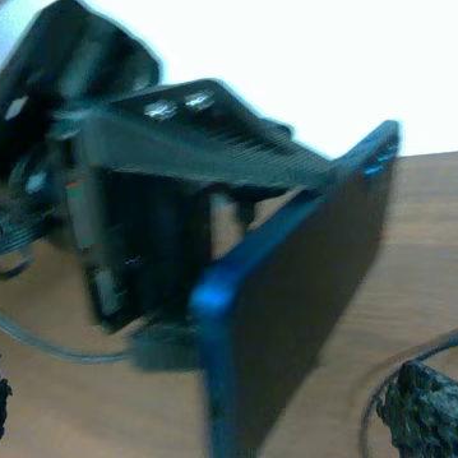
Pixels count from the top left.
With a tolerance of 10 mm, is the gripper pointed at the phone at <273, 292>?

nope

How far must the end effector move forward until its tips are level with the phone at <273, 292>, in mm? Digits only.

22

